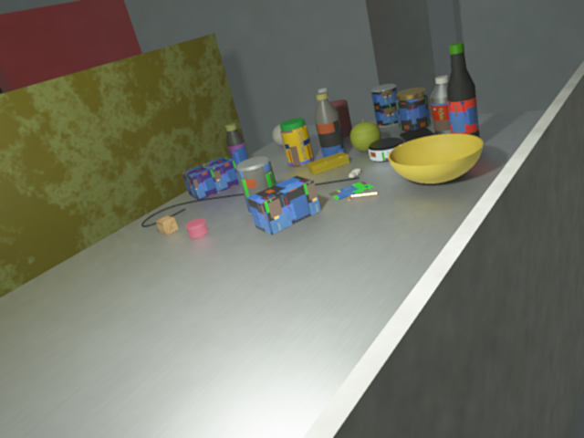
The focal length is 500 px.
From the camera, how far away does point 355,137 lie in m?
1.262

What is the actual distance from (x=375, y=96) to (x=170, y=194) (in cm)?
74.6

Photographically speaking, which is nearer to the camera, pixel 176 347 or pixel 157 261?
pixel 176 347

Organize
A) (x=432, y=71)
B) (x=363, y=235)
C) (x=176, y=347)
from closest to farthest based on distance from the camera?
(x=176, y=347)
(x=363, y=235)
(x=432, y=71)

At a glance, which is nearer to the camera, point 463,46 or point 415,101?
point 463,46

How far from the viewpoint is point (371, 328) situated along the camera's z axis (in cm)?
63.2

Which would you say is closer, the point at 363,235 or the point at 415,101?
the point at 363,235

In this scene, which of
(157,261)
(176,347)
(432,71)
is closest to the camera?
(176,347)

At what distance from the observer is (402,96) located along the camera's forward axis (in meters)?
1.322

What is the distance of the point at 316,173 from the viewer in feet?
3.999

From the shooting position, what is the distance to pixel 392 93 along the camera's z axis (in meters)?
1.417

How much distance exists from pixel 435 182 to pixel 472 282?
1.452ft

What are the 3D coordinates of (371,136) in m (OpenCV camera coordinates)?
(0.200, -0.207, 1.249)

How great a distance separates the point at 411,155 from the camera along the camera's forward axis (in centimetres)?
109.1

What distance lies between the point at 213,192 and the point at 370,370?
0.919 m

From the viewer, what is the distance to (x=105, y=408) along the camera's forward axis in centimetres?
61.2

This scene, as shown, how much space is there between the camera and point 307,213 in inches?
39.06

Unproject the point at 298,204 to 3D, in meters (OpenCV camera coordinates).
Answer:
(0.013, -0.028, 0.977)

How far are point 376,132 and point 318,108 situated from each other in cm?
15.8

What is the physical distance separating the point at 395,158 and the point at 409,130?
0.324 metres

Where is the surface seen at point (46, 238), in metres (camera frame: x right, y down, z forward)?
(-0.671, 0.054, 1.357)

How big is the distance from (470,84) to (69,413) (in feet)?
3.136

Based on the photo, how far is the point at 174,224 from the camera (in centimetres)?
109.5
